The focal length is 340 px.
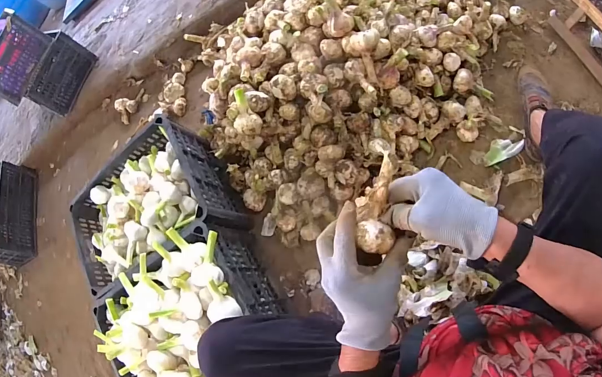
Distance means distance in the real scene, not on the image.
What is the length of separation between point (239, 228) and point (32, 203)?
103.5cm

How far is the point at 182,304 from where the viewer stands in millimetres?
597

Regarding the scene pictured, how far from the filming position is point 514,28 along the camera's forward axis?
703 millimetres

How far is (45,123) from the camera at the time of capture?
3.685 feet

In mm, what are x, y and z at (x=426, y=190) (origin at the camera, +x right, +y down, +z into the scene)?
(121, 3, 316)

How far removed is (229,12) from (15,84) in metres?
0.805

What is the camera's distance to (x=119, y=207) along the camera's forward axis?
0.700 m

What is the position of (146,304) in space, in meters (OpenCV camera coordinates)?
(-0.307, 0.234, 0.607)

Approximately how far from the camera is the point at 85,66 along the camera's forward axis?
3.548 ft

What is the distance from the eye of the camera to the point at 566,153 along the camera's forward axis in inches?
13.36

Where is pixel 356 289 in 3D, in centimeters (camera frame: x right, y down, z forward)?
(5.6, 10.3, 33.5)

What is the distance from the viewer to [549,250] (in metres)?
0.265

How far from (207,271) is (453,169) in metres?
0.558

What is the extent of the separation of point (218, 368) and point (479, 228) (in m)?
0.358

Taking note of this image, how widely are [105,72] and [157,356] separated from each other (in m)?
1.005

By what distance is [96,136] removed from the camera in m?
1.129

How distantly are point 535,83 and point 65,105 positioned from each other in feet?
4.910

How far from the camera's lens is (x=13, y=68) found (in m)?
0.811
